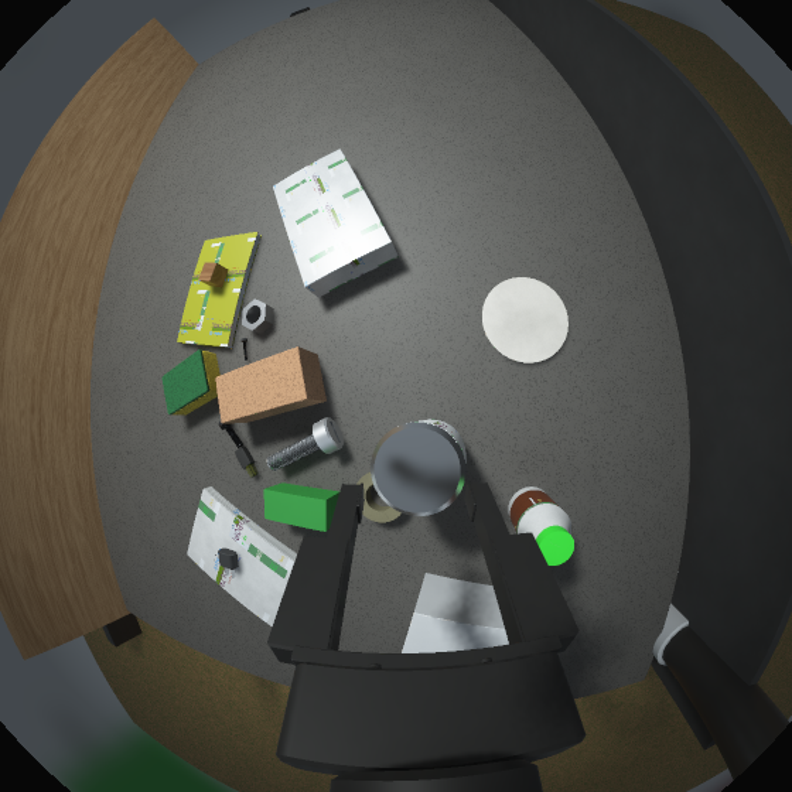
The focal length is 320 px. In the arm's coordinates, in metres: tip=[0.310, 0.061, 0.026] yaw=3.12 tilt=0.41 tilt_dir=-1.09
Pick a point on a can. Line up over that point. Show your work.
Can: pixel (419, 467)
Where the gripper would land: (425, 476)
Error right in the image ≈ -0.004 m
Error up in the image ≈ 0.007 m
Image right, in the arm's axes = (cos(yaw), sin(yaw)) = (cos(3.12), sin(3.12)) = (-1.000, 0.022)
Image up, in the arm's axes = (-sin(yaw), cos(yaw)) = (-0.022, -1.000)
Move = error right × image right + error up × image up = -0.004 × (-1.000, 0.022) + 0.007 × (-0.022, -1.000) = (0.004, -0.007) m
Target = tip + move = (0.310, 0.061) + (0.004, -0.007) = (0.314, 0.054) m
Distance to move = √(0.004² + (-0.007)²) = 0.008 m
Lined up before moving (within 0.02 m)? 0.008 < 0.02, so yes
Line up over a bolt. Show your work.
Bolt: pixel (323, 439)
Where the gripper would land: (425, 476)
Error right in the image ≈ -0.116 m
Error up in the image ≈ 0.019 m
Image right, in the arm's axes = (cos(yaw), sin(yaw)) = (cos(3.12), sin(3.12)) = (-1.000, 0.022)
Image up, in the arm's axes = (-sin(yaw), cos(yaw)) = (-0.022, -1.000)
Move = error right × image right + error up × image up = -0.116 × (-1.000, 0.022) + 0.019 × (-0.022, -1.000) = (0.116, -0.022) m
Target = tip + move = (0.310, 0.061) + (0.116, -0.022) = (0.426, 0.039) m
Distance to move = √(0.116² + (-0.022)²) = 0.118 m
Lined up before moving (within 0.02 m)? 0.118 ≥ 0.02, so no
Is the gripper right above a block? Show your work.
Block: pixel (300, 505)
Where the gripper would land: (425, 476)
Error right in the image ≈ -0.144 m
Error up in the image ≈ -0.056 m
Image right, in the arm's axes = (cos(yaw), sin(yaw)) = (cos(3.12), sin(3.12)) = (-1.000, 0.022)
Image up, in the arm's axes = (-sin(yaw), cos(yaw)) = (-0.022, -1.000)
Move = error right × image right + error up × image up = -0.144 × (-1.000, 0.022) + (-0.056) × (-0.022, -1.000) = (0.145, 0.053) m
Target = tip + move = (0.310, 0.061) + (0.145, 0.053) = (0.455, 0.114) m
Distance to move = √(0.145² + 0.053²) = 0.154 m
Lined up (within 0.02 m)? 0.154 ≥ 0.02, so no
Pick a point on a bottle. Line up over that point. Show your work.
Bottle: pixel (542, 523)
Where the gripper would land: (425, 476)
Error right in the image ≈ 0.095 m
Error up in the image ≈ -0.043 m
Image right, in the arm's axes = (cos(yaw), sin(yaw)) = (cos(3.12), sin(3.12)) = (-1.000, 0.022)
Image up, in the arm's axes = (-sin(yaw), cos(yaw)) = (-0.022, -1.000)
Move = error right × image right + error up × image up = 0.095 × (-1.000, 0.022) + (-0.043) × (-0.022, -1.000) = (-0.094, 0.045) m
Target = tip + move = (0.310, 0.061) + (-0.094, 0.045) = (0.216, 0.106) m
Distance to move = √((-0.094)² + 0.045²) = 0.104 m
Lined up before moving (within 0.02 m)? 0.104 ≥ 0.02, so no
